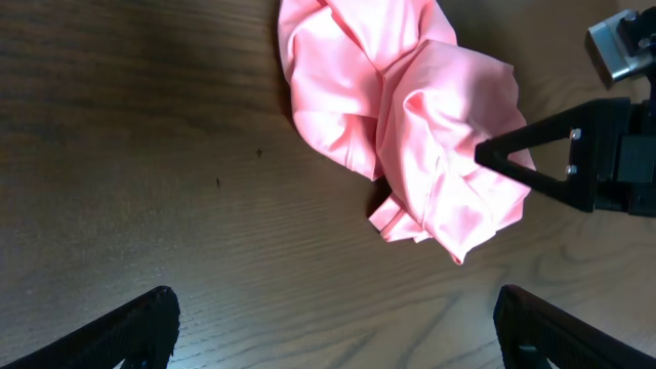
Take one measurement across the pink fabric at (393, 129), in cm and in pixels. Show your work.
Actual size ~ 19.4 cm
Edges: (301, 135), (524, 122)
Size in the image = sqrt((524 - 301)**2 + (135 - 122)**2) = 223 px
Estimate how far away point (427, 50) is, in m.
0.26
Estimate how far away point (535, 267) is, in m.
0.41
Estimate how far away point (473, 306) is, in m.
0.35
